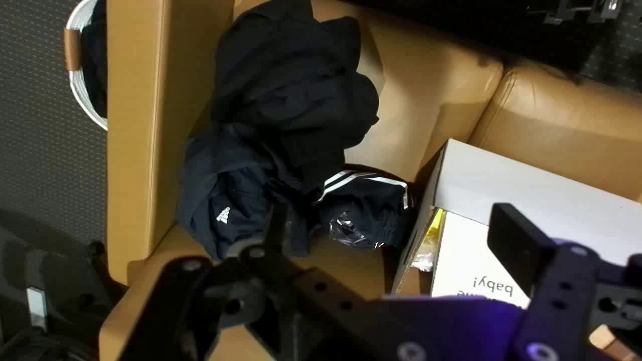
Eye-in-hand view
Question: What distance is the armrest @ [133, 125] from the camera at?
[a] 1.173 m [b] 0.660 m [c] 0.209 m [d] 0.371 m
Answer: [b]

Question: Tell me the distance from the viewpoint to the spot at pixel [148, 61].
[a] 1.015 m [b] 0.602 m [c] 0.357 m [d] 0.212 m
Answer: [b]

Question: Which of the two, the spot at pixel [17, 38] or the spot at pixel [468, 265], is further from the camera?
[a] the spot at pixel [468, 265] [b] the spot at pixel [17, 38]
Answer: [b]

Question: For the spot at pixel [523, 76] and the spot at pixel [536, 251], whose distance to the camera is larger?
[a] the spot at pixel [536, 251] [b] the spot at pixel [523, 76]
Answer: [b]

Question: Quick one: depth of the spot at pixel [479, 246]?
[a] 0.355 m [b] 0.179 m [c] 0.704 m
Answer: [c]

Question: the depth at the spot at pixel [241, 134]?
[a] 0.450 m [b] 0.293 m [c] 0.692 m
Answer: [c]

